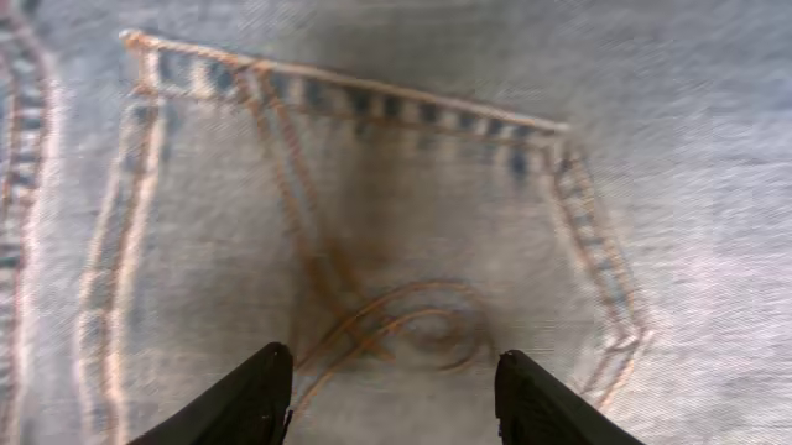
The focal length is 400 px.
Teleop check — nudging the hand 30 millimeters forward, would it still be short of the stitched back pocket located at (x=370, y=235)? no
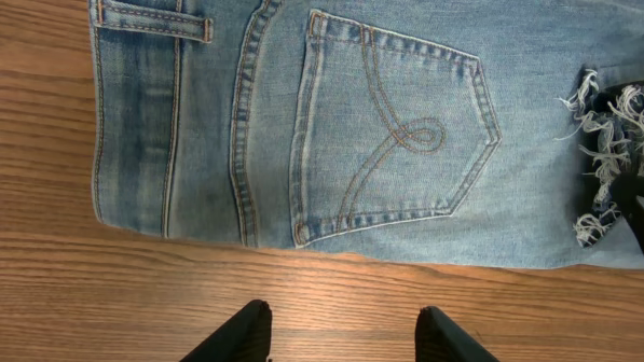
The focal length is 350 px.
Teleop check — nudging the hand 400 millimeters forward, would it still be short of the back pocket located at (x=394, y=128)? no
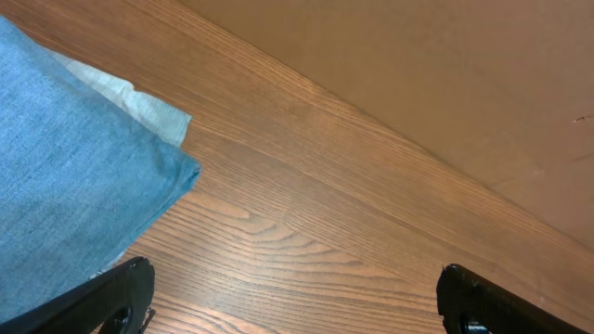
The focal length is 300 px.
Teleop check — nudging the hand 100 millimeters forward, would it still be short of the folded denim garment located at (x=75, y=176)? yes
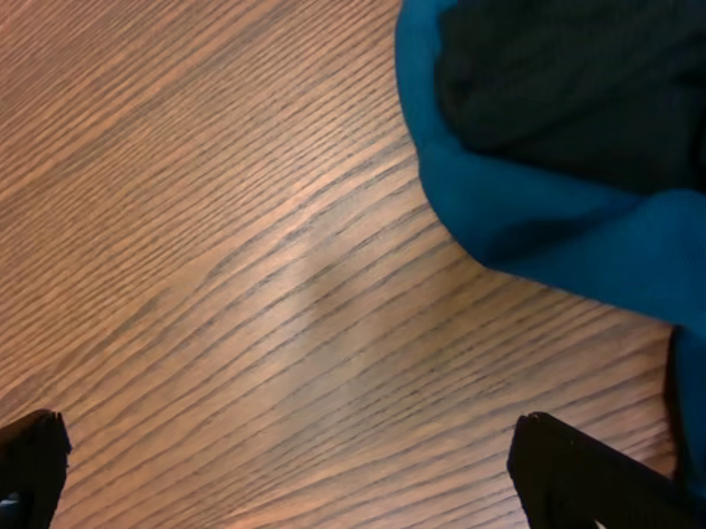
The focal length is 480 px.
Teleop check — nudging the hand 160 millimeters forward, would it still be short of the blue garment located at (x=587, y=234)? no
